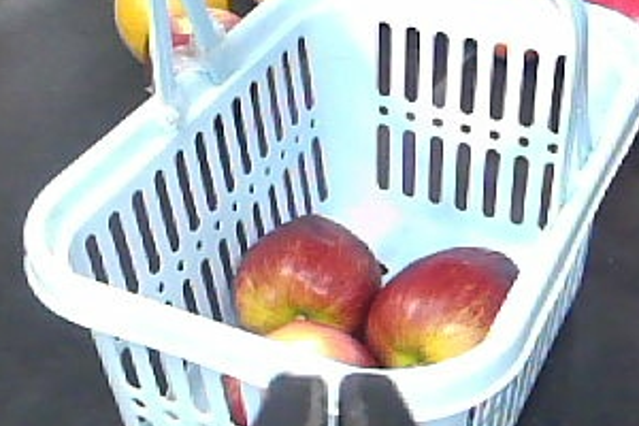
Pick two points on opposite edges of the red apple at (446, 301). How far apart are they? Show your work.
Actual size ≈ 7.6 cm
Opposite edges: (374, 350), (509, 260)
Size in the image = √((509 − 374)² + (350 − 260)²) = 162 px
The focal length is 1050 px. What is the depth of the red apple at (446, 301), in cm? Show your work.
Depth = focal length × actual size ÷ size in the image = 1050 × 7.6 ÷ 162 = 49.3 cm
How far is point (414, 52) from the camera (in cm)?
63.3
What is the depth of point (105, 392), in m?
0.539
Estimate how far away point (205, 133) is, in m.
0.493
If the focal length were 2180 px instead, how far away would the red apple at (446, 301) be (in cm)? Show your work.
Depth = focal length × actual size ÷ size in the image = 2180 × 7.6 ÷ 162 = 102.3 cm
